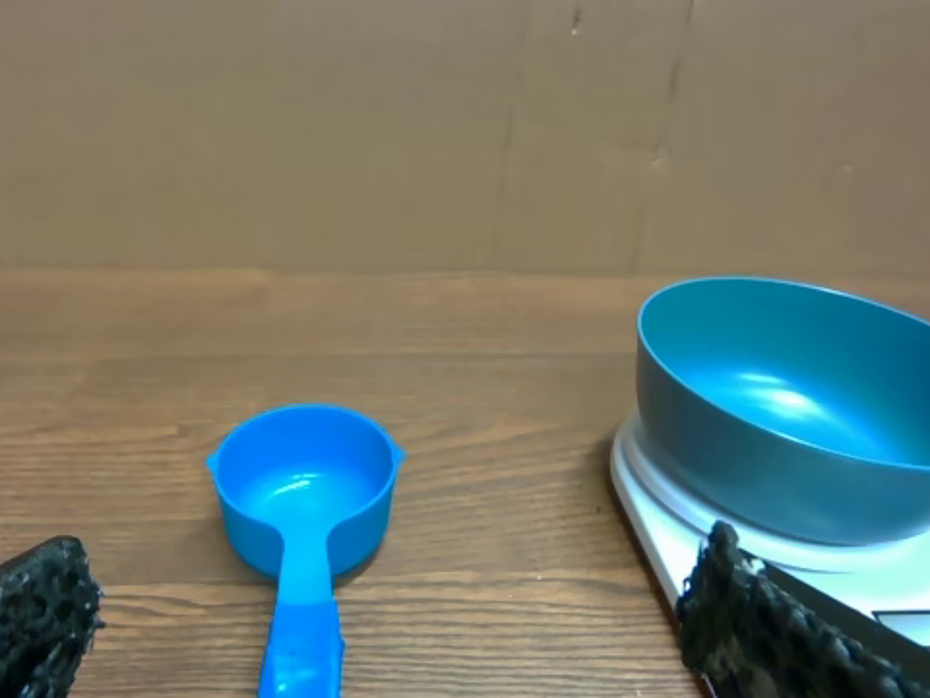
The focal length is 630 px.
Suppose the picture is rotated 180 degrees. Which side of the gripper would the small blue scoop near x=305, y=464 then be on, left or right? right
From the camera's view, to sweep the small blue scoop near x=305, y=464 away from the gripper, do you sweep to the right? no
